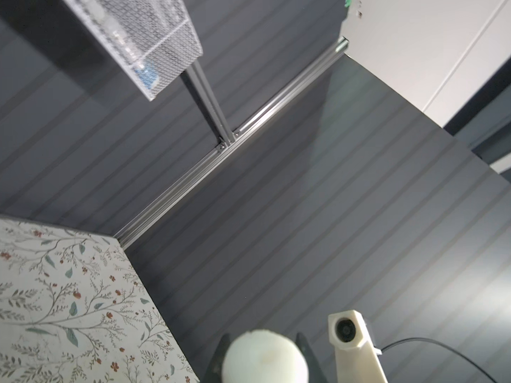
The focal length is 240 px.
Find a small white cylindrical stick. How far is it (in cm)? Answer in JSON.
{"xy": [263, 364], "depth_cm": 6.6}
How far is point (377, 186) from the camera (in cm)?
67.8
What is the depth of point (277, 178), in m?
0.73
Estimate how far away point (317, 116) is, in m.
0.76
